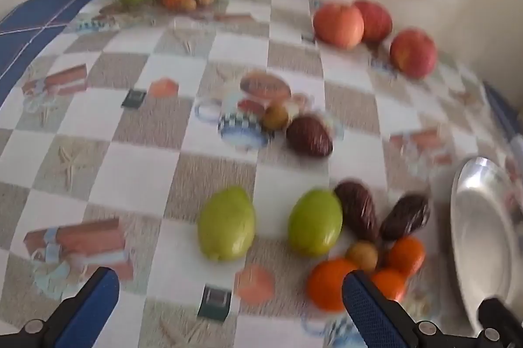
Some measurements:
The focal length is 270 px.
In the image, is the small brown fruit seen at (307,136) up or down from the green fruit seen at (227,217)? up
In relation to the small brown fruit seen at (307,136), is the green fruit seen at (227,217) right or left in the image? left
I need the small tan fruit seen at (363,254) at the green fruit seen at (227,217). Do I move it left or right in the picture? left
Is the green fruit seen at (227,217) less than 20 millimetres in width? no
Vertically in the image, from the small brown fruit seen at (307,136) to the small tan fruit seen at (363,254): up or down? down
